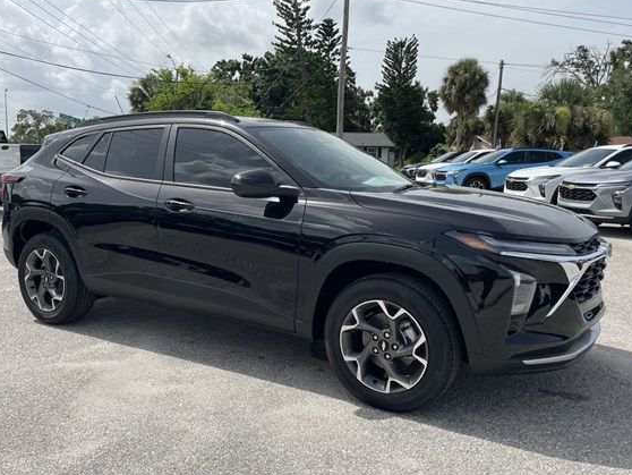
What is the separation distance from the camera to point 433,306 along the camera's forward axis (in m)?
2.99

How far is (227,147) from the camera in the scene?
3.82 metres

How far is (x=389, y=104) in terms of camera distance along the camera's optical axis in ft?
196

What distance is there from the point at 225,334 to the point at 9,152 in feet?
32.7

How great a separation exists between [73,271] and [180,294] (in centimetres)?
117

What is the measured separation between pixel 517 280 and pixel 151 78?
4996 cm

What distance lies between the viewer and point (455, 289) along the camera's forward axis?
293 centimetres

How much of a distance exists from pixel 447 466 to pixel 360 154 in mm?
2519

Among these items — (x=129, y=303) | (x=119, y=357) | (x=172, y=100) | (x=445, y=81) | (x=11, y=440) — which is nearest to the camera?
(x=11, y=440)

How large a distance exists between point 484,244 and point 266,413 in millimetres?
1571

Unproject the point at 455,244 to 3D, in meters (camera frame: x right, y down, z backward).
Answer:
(0.75, 0.04, -2.96)

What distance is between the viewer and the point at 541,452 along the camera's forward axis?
2.81 meters

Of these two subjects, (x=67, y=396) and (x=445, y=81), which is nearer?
(x=67, y=396)

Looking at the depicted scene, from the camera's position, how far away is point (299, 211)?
3385mm

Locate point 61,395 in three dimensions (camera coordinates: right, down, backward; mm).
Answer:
(-1604, 993, -3389)

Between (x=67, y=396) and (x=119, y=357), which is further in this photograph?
(x=119, y=357)

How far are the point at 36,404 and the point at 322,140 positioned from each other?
8.83ft

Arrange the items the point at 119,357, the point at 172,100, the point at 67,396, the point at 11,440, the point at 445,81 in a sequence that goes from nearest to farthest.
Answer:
the point at 11,440, the point at 67,396, the point at 119,357, the point at 172,100, the point at 445,81

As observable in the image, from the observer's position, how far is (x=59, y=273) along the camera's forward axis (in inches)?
178

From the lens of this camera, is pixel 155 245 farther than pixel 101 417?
Yes

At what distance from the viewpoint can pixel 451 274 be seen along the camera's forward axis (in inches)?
116

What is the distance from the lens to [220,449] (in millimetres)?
2810

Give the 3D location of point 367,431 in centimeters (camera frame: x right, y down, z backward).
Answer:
(28, 107, -301)
